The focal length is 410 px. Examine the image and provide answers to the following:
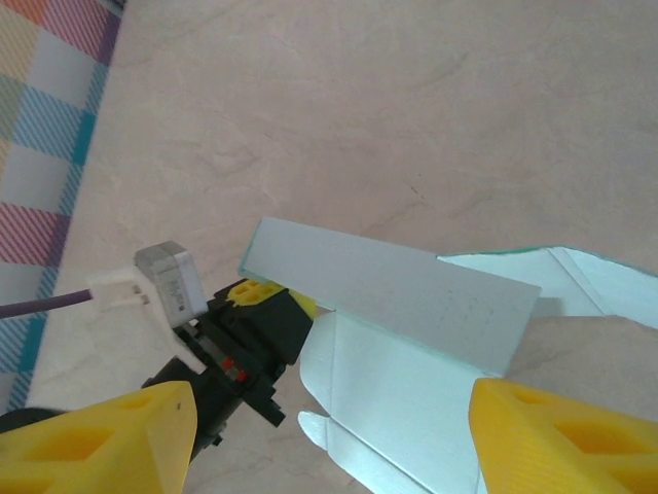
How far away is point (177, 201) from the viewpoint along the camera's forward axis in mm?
522

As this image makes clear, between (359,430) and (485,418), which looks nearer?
(485,418)

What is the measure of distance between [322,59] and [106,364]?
18.78 inches

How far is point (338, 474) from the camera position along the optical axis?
15.00 inches

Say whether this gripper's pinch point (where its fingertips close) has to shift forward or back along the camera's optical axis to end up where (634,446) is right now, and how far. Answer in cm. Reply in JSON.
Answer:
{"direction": "back", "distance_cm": 3.0}

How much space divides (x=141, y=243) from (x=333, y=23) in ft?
1.203

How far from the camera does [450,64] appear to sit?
38.9cm

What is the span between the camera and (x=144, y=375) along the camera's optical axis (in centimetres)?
50.6

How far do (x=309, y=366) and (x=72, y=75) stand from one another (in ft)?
1.989

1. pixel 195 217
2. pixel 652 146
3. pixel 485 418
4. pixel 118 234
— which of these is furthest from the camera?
pixel 118 234

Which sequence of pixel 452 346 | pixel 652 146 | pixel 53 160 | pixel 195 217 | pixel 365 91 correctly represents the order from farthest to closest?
pixel 53 160 > pixel 195 217 > pixel 365 91 > pixel 652 146 > pixel 452 346

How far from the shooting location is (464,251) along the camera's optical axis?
1.183 ft

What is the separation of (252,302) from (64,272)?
1.562 ft

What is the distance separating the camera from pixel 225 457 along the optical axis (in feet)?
1.436

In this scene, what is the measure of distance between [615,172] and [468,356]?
267 millimetres

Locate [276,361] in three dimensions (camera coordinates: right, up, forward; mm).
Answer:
(-35, -82, 293)

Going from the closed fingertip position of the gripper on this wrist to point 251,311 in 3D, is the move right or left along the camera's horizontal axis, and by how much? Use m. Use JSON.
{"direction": "left", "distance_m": 0.049}

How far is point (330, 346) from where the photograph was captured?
1.144 feet

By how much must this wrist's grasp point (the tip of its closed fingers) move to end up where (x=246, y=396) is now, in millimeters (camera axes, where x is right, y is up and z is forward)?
(-49, -55, 151)

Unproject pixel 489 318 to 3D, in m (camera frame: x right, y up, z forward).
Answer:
(0.061, -0.026, 0.148)

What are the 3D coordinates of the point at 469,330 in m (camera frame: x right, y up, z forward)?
(0.055, -0.031, 0.151)

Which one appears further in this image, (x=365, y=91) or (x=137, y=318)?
(x=137, y=318)

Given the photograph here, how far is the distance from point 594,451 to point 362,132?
38.3 centimetres

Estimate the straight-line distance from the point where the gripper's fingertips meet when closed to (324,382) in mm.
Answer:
277

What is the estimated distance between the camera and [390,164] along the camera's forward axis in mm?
402

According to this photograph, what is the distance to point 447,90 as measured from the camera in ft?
1.269

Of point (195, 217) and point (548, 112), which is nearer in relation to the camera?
point (548, 112)
